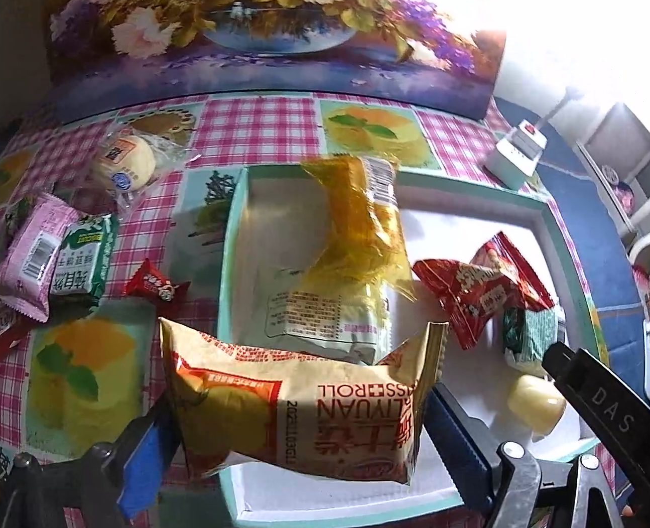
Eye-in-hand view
distance from camera to the spot at x=397, y=389 - 8.0 cm
the spot at x=474, y=287 to the spot at x=353, y=519 dist - 15.3 cm
the spot at x=409, y=215 camera range - 24.8 cm
